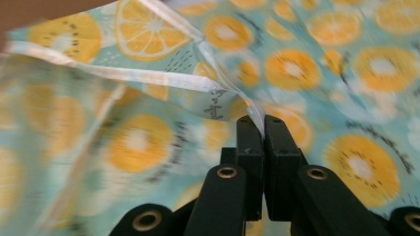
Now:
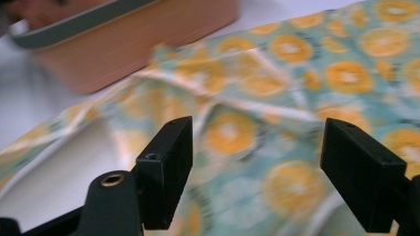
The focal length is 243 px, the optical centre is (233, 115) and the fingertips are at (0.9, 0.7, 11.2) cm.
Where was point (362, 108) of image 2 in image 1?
[306, 108]
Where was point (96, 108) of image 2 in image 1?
out of view
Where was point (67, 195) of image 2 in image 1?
out of view
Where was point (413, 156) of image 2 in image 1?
[361, 169]
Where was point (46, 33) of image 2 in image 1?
out of view
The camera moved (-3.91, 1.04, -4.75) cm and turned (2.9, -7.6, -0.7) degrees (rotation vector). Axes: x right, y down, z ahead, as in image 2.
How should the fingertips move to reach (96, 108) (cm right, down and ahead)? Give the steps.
Same point in image 1: out of view, so can't triangulate
Depth ≈ 24.1 cm
Right of the camera = (x − centre x) × depth ÷ focal length = (96 − 233) × 24.1 ÷ 243 = -13.6 cm
Down from the camera = (y − centre y) × depth ÷ focal length = (108 − 115) × 24.1 ÷ 243 = -0.7 cm
Offset = (right, down, depth) − fingertips = (-13.6, -0.7, 24.1) − (0.9, 0.7, 11.2) = (-14.5, -1.4, 12.9) cm
Between the fingers? no
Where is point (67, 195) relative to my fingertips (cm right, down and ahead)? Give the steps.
Same point in image 1: out of view, so can't triangulate
Depth ≈ 20.3 cm
Right of the camera ≈ -14.0 cm
Down from the camera ≈ 6.8 cm
Offset = (right, down, depth) − fingertips = (-14.0, 6.8, 20.3) − (0.9, 0.7, 11.2) = (-14.9, 6.1, 9.1) cm
Between the fingers? no
